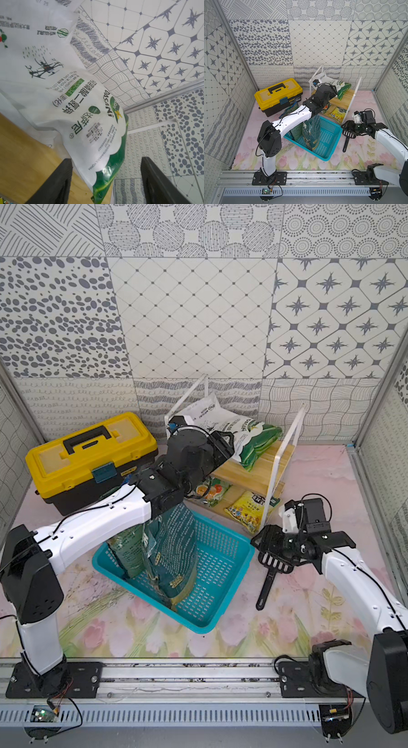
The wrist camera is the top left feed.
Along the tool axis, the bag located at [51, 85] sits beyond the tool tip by 9.3 cm.
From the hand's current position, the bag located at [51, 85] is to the left.
